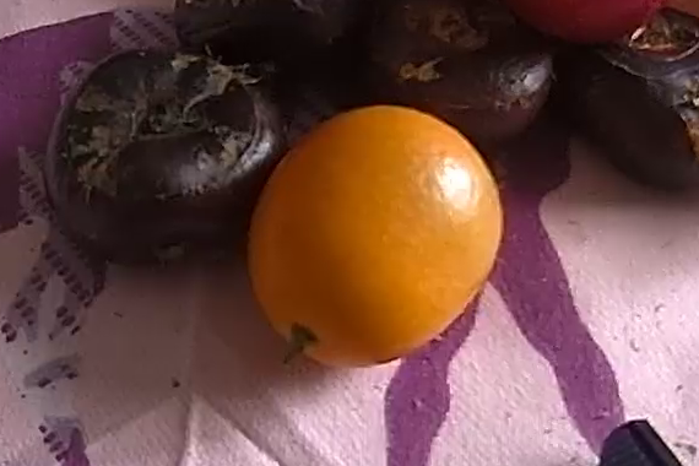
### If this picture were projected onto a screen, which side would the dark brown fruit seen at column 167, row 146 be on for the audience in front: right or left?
left

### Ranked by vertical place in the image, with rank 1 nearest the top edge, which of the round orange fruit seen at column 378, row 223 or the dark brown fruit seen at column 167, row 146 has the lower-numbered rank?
the dark brown fruit

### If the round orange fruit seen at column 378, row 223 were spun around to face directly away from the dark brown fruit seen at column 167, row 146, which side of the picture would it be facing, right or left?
right

